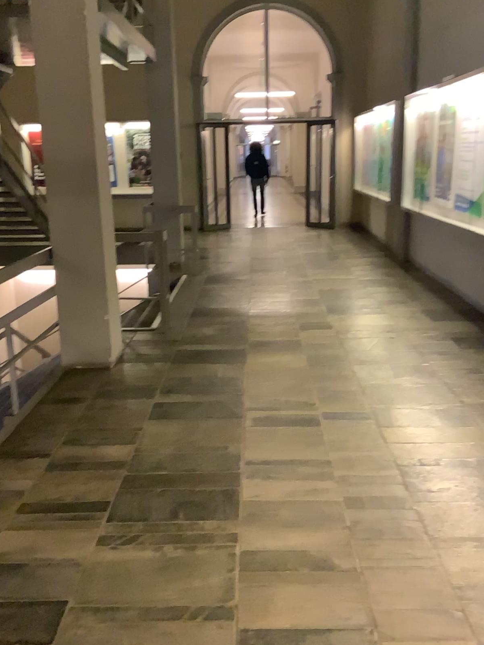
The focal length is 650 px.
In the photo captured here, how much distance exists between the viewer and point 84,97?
4.33 meters

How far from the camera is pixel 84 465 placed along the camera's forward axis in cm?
328

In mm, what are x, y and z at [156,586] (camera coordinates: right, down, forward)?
(-303, 944, 2342)

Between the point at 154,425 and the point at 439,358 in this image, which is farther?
the point at 439,358

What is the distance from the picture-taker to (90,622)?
2.17 metres

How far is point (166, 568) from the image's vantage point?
245 cm

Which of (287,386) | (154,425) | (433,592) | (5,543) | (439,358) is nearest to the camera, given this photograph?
(433,592)

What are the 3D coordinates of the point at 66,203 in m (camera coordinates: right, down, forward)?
(-1.23, -0.83, 4.50)

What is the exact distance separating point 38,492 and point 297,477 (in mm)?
1207

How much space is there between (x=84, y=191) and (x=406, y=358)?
262 cm

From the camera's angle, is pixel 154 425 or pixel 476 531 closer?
pixel 476 531

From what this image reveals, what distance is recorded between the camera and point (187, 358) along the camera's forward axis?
4937 millimetres

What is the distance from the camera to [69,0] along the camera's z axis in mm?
4201

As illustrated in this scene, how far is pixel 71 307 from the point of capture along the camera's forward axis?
15.5 feet

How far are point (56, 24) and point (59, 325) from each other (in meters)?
2.09

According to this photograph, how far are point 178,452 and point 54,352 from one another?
5.76ft

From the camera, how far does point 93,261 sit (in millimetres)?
4618

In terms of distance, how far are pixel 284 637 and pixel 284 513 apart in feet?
2.43

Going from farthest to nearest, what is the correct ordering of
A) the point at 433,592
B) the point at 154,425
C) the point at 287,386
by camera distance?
the point at 287,386, the point at 154,425, the point at 433,592

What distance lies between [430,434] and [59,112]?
3.17 meters

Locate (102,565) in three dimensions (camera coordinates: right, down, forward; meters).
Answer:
(-0.53, 0.92, 2.47)

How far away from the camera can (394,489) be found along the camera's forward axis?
9.79ft

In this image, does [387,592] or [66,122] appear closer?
[387,592]
